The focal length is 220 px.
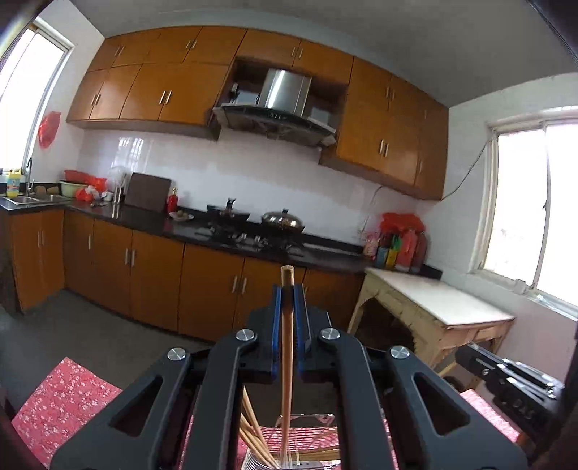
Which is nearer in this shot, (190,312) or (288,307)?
(288,307)

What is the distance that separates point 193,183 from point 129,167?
68.7 cm

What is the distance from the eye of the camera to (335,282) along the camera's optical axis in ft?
4.506

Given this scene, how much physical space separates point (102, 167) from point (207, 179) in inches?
45.94

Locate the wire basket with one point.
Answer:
(307, 439)

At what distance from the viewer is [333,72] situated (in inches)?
53.03

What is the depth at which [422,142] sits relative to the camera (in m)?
1.530

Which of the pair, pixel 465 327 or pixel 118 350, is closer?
pixel 465 327

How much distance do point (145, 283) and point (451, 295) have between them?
190.4 cm

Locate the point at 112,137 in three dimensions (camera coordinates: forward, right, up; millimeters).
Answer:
(1491, -1697, 943)

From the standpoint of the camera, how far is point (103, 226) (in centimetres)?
109.7

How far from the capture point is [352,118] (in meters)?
1.420

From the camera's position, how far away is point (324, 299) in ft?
4.542

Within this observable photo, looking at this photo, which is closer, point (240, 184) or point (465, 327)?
point (465, 327)

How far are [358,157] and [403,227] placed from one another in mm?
725

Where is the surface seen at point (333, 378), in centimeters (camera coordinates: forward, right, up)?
(6.6, 1.6, -5.0)

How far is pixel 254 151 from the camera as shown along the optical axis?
1.722 metres

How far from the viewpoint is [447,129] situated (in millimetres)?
1551
